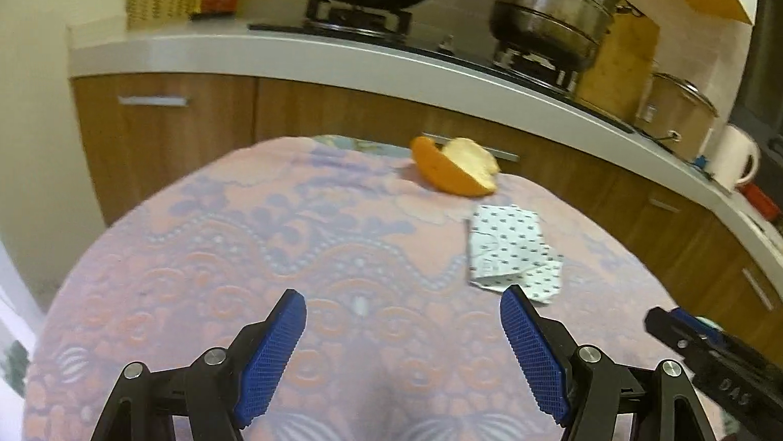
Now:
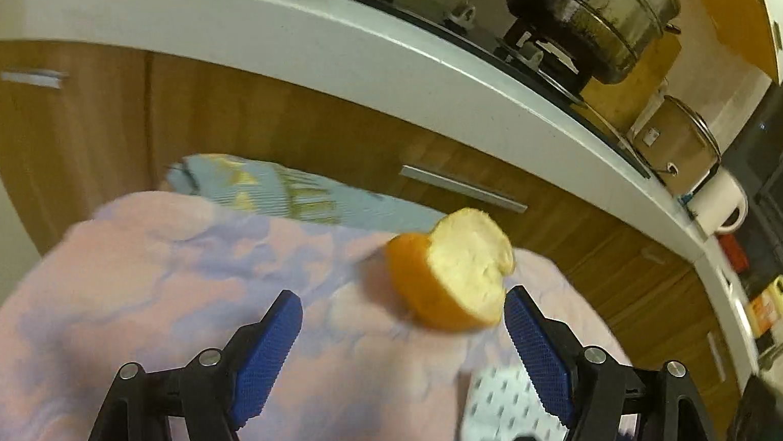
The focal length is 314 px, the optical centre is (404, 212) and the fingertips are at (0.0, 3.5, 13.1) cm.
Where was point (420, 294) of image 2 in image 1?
[439, 172]
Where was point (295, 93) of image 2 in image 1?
[351, 96]
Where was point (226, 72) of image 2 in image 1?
[308, 86]
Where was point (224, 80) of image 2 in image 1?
[306, 91]
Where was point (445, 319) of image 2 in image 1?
[456, 185]
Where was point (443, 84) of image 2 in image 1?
[451, 81]
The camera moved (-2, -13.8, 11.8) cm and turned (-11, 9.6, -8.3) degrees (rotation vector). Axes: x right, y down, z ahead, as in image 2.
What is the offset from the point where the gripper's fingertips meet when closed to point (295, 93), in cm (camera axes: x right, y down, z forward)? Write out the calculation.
Match in image 1: (351, 96)
Lens distortion: large, but it has little effect on this depth
With the camera's turn undone = (351, 96) rotated by (11, -9.6, 8.3) degrees = (311, 3)
Shift in y = 3 - 93 = -90 px
Pixels from centre = 3 - 212 = -209 px
Depth = (focal length × move down - pixels from centre × move ahead) / shift = (314 × (-13.8) - (-209) × 11.8) / (-90) = (-4333.2 - (-2466.2)) / (-90) = -1867 / (-90) = 20.7 cm
Right of the camera ≈ -7.9 cm
Down from the camera ≈ -8.6 cm
From the fingertips = (right, down, depth) - fingertips = (-7.9, -8.6, 20.7) - (0.0, 3.5, 13.1) = (-7.9, -12.1, 7.6) cm
Would the fingertips close on that exact spot? no
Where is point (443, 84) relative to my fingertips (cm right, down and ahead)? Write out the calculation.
Match in image 1: (451, 81)
Lens distortion: too large to triangulate
Depth by eye ≈ 20.3 cm
Right of the camera ≈ 2.7 cm
Down from the camera ≈ -8.8 cm
From the fingertips = (right, down, depth) - fingertips = (2.7, -8.8, 20.3) - (0.0, 3.5, 13.1) = (2.7, -12.3, 7.2) cm
Would the fingertips close on that exact spot? no
